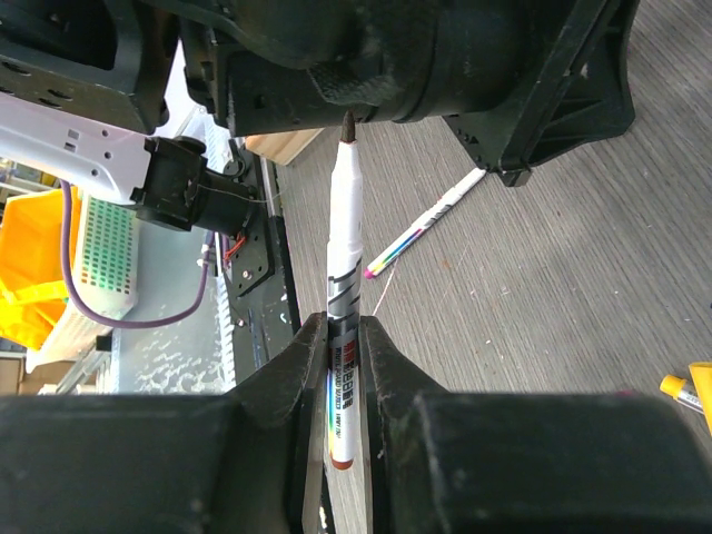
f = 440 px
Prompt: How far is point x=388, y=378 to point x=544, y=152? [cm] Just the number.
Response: 16.7

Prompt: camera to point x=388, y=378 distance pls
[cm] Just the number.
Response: 8.8

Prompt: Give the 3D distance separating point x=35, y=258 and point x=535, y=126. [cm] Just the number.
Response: 83.6

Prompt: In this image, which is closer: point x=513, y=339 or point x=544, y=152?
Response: point x=544, y=152

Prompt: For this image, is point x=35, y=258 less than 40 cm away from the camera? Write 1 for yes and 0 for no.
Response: 0

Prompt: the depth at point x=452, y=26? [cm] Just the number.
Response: 13.7

